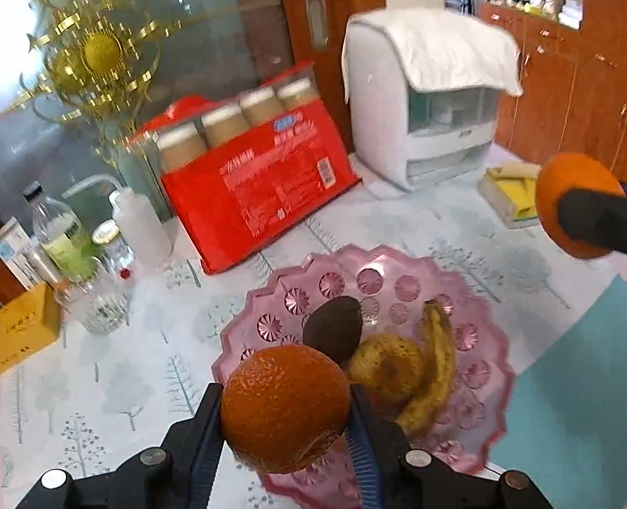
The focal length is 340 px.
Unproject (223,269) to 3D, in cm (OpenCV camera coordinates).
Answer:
(-12.2, 1.9, 45.2)

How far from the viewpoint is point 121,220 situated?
1.413ft

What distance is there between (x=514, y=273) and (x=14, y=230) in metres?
0.795

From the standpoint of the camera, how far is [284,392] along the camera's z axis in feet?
0.291

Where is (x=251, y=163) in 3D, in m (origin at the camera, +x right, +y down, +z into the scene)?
(-0.078, -0.120, 0.429)

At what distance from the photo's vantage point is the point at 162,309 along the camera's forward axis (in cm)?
42.9

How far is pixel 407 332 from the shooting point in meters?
0.357

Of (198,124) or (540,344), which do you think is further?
(198,124)

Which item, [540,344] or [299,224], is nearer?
[540,344]

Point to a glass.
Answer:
(98, 303)

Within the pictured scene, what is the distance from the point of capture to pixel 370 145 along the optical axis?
559 millimetres

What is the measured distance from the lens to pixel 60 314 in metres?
0.441

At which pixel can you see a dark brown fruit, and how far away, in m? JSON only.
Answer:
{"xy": [331, 328], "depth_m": 0.305}

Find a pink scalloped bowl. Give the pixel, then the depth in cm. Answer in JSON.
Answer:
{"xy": [475, 369], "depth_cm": 28.8}

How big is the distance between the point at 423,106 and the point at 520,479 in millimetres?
487

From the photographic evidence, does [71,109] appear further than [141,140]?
Yes

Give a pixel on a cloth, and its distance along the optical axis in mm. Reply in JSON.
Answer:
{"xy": [450, 50], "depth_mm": 398}

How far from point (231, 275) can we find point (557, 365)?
0.446 metres

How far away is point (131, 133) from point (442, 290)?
1.697ft

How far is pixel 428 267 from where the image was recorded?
1.165ft

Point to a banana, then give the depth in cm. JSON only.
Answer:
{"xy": [435, 369], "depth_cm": 28.4}

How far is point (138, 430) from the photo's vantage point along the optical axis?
306 millimetres

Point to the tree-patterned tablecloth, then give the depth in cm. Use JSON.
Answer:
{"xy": [105, 391], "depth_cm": 34.2}
